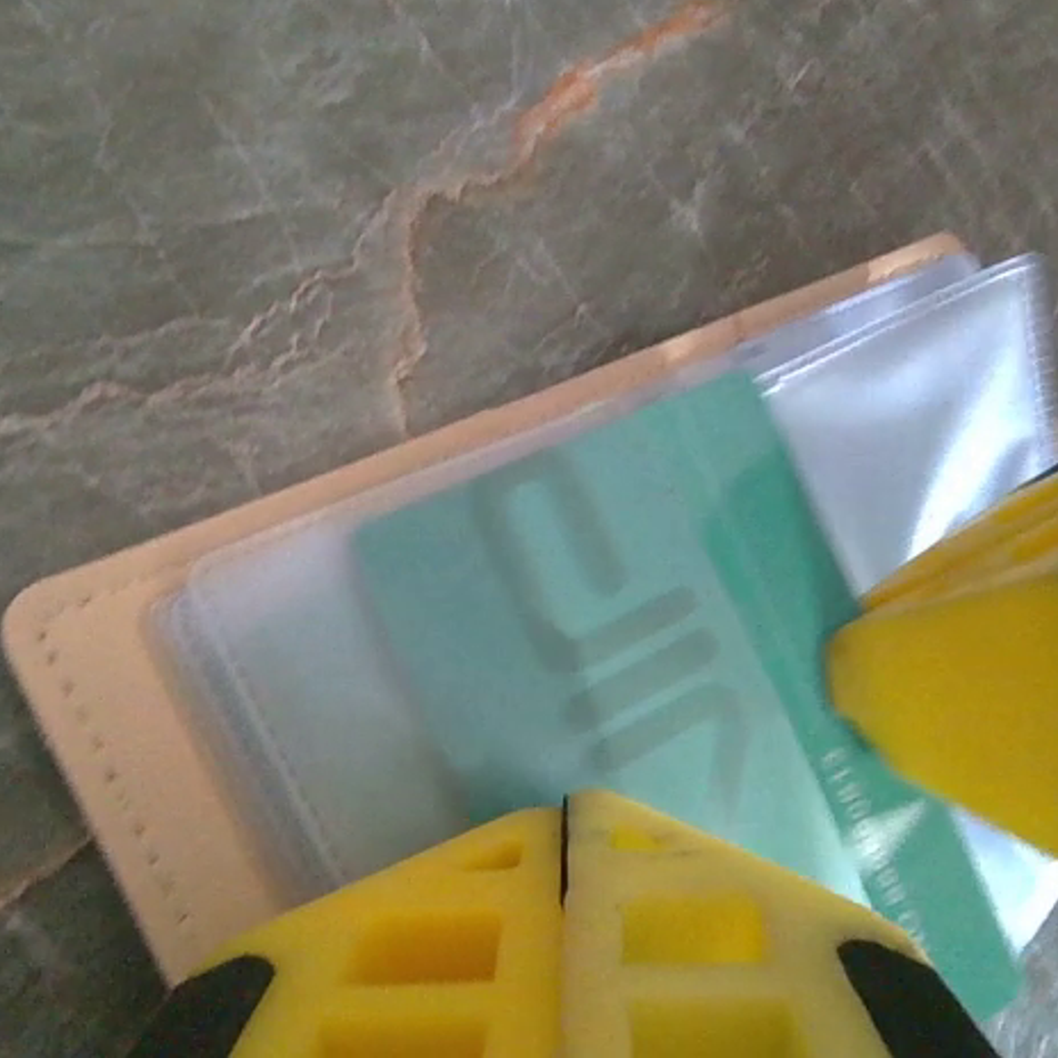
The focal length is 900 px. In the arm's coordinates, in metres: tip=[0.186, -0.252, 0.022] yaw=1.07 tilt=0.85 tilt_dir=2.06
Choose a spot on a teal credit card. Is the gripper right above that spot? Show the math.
Teal credit card: pixel (607, 614)
Going straight down, the gripper lands at: (514, 831)
Offset right in the image ≈ 0.005 m
Offset up in the image ≈ 0.024 m
Image right, in the arm's axes = (cos(yaw), sin(yaw)) = (cos(1.07), sin(1.07)) = (0.480, 0.877)
Image up, in the arm's axes = (-sin(yaw), cos(yaw)) = (-0.877, 0.480)
Move = offset right · image right + offset up · image up = 0.005 · (0.480, 0.877) + 0.024 · (-0.877, 0.480) = (-0.019, 0.016) m
Target = tip + move = (0.186, -0.252) + (-0.019, 0.016) = (0.167, -0.236) m
Distance to move = √((-0.019)² + 0.016²) = 0.025 m
Lined up (within 0.02 m)? 0.025 ≥ 0.02, so no
